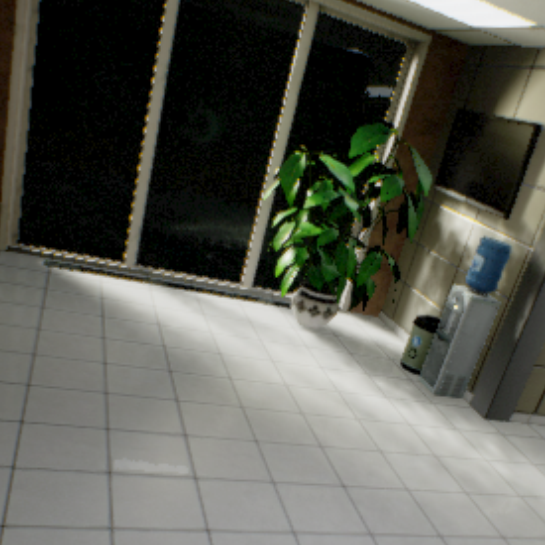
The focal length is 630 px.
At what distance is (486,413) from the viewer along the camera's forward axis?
578cm

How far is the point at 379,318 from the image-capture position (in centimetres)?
827

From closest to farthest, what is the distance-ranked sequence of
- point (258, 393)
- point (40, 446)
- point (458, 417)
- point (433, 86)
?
1. point (40, 446)
2. point (258, 393)
3. point (458, 417)
4. point (433, 86)

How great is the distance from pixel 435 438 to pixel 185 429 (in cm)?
215

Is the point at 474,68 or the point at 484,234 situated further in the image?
the point at 474,68

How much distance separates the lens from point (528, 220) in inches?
232

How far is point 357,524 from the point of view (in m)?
3.64

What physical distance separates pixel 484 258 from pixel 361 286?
181cm

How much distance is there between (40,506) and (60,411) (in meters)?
1.02

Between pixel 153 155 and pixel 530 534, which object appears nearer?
pixel 530 534

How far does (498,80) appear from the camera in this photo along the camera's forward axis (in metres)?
6.86

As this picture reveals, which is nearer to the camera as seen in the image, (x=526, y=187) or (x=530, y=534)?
(x=530, y=534)

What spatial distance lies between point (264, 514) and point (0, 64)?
5083 millimetres

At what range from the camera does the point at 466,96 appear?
7397 mm

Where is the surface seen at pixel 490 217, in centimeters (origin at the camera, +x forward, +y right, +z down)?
(646, 223, -52)

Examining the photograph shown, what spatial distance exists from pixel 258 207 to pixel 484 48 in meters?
2.99

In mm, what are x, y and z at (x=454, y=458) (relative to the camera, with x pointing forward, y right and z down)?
(4822, 1478, 1510)

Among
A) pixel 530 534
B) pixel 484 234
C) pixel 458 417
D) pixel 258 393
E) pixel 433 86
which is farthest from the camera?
pixel 433 86

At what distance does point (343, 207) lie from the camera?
722 centimetres

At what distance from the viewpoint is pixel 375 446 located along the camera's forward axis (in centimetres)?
470

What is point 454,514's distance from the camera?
401cm

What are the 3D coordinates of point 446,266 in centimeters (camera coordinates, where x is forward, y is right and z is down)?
(704, 196, -2)

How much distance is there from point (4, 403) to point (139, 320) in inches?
81.5
